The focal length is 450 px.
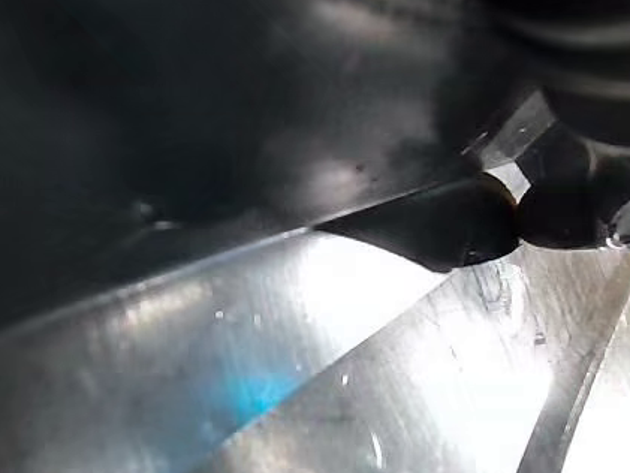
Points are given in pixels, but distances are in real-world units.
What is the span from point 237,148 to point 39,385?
0.07 meters

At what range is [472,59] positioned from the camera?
0.07 metres

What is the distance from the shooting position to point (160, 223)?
0.08 m

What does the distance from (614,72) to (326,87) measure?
46 mm

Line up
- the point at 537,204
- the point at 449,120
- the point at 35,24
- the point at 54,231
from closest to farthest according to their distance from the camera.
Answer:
the point at 35,24
the point at 54,231
the point at 449,120
the point at 537,204

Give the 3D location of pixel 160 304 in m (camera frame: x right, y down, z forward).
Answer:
(-0.040, 0.018, 0.120)

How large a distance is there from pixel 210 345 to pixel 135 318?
0.070ft

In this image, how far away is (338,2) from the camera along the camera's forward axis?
0.254 feet

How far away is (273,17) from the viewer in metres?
0.08

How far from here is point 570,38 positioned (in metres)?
0.07

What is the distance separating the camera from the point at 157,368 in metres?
0.12

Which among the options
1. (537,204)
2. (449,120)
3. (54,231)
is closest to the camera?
(54,231)

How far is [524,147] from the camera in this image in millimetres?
121

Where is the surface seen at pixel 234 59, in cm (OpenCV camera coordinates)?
(-1.3, -2.9, 7.8)

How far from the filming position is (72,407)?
0.10m

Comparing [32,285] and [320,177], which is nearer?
[32,285]

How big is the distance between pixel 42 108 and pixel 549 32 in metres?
0.07

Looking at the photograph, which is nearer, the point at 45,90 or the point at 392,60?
the point at 45,90

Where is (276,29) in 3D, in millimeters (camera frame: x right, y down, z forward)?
(-6, -36, 81)

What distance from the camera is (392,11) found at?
0.215 feet

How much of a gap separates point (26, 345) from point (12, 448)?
0.068 ft

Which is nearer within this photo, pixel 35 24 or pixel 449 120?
pixel 35 24

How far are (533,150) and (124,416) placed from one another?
0.430ft
